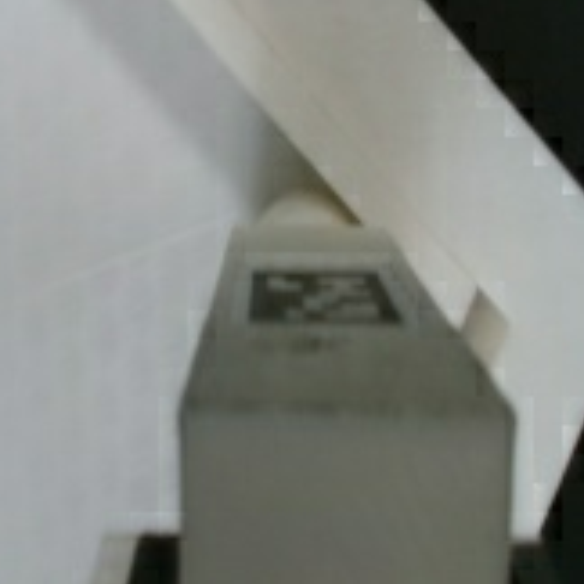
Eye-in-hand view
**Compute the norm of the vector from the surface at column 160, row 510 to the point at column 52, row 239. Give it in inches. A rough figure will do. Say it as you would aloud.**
two inches

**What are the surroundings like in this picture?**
It's a close-up of pale, flat-sided pieces, with black areas at the right edge.

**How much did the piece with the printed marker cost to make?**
The photo can't tell me that.

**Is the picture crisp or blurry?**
Blurry and low-resolution.

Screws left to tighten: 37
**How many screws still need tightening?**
37 screws

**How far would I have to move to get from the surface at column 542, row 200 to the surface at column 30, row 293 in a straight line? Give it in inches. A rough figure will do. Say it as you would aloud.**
five inches

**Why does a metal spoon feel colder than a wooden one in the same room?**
Metal conducts heat away from your hand faster than wood does.

